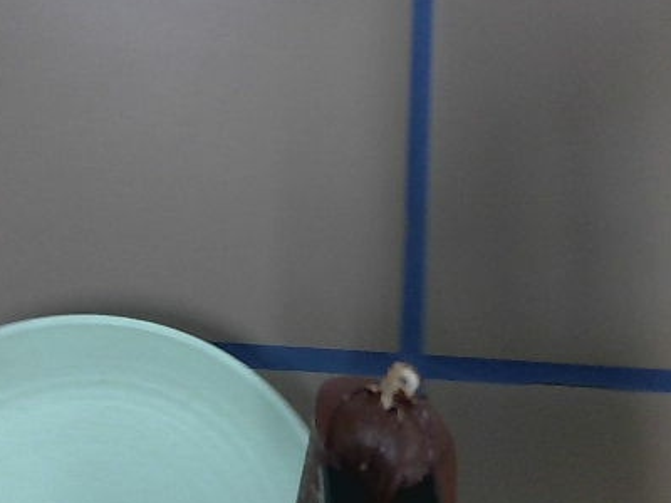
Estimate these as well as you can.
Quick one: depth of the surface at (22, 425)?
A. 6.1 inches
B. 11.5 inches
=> B
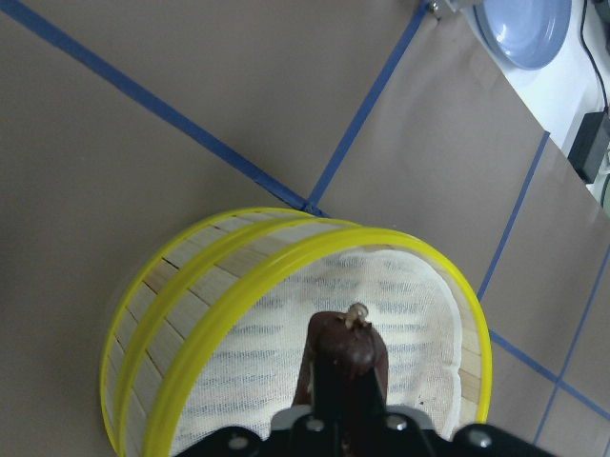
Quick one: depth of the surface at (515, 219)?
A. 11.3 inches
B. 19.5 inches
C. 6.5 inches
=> B
